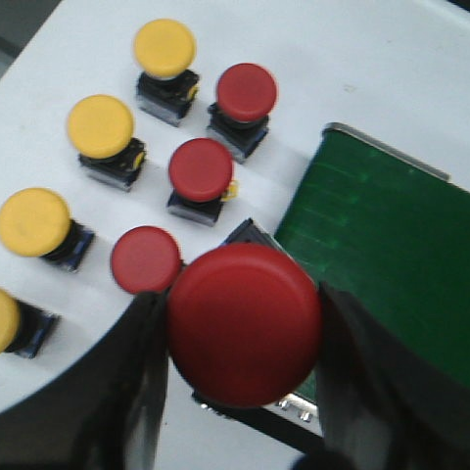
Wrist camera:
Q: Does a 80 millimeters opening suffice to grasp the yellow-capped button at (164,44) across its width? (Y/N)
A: Y
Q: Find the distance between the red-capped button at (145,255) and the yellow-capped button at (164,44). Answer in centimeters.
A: 12.9 centimeters
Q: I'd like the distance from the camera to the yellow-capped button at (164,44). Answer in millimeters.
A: 292 millimeters
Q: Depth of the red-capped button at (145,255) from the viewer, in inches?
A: 10.2 inches
